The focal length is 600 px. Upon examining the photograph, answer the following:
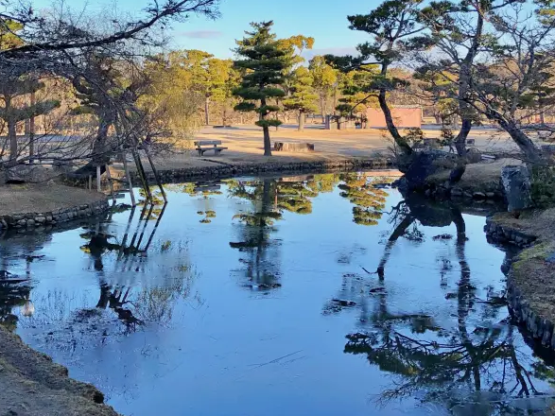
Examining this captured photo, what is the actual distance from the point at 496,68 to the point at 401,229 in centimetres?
446

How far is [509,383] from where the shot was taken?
6.25 m

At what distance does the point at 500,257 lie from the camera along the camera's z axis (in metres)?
11.3

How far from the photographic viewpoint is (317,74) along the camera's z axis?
42125 mm

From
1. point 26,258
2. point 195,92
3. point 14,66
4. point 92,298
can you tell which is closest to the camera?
point 14,66

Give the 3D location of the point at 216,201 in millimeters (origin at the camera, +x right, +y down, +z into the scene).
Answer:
(-1774, -180, 17256)

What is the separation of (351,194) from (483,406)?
1355cm

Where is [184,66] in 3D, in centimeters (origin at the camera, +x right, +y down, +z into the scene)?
(-584, -891, 3736)

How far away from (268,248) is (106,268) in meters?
3.16

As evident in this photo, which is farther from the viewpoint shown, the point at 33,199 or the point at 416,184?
the point at 416,184

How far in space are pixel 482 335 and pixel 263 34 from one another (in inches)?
747

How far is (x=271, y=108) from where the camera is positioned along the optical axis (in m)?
24.9

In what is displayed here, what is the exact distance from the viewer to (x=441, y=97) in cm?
1215

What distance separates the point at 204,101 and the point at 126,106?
40.8 metres

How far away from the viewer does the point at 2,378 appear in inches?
180

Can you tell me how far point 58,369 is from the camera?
17.2 ft

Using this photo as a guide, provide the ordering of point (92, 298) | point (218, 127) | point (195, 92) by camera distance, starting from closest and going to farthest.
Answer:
point (92, 298)
point (195, 92)
point (218, 127)

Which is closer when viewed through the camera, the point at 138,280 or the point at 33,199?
the point at 138,280

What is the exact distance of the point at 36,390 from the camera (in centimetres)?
455

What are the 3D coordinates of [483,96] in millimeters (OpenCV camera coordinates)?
(3315, -1798, 9882)

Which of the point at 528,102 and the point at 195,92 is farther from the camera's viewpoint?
the point at 195,92

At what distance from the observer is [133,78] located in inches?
530

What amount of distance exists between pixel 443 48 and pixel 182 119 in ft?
50.9
